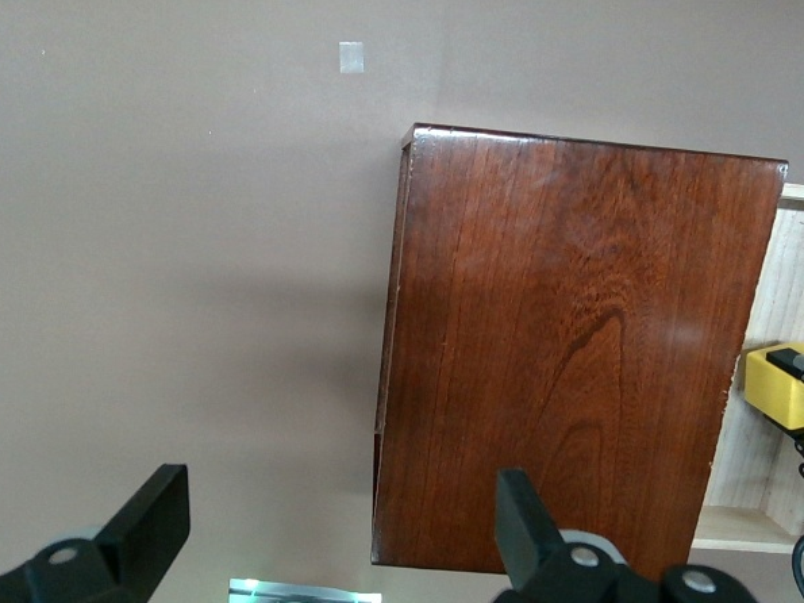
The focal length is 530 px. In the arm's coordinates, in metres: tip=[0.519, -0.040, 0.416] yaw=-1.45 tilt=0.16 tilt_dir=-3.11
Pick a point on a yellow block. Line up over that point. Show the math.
Yellow block: pixel (772, 390)
Spot straight below the gripper: (371, 248)
Gap right in the image ~ 0.337 m
Gap up in the image ~ -0.096 m
Image right, in the arm's axes = (cos(yaw), sin(yaw)) = (cos(-1.45), sin(-1.45)) = (0.121, -0.993)
Image up, in the arm's axes = (-sin(yaw), cos(yaw)) = (0.993, 0.121)
Move = gap right * image right + gap up * image up = 0.337 * (0.121, -0.993) + (-0.096) * (0.993, 0.121) = (-0.055, -0.346) m
New position = tip + move = (0.519, -0.040) + (-0.055, -0.346) = (0.464, -0.386) m
Length of the move = sqrt((-0.055)**2 + (-0.346)**2) = 0.350 m
Lined up before the move (within 0.02 m)? 0.350 >= 0.02, so no
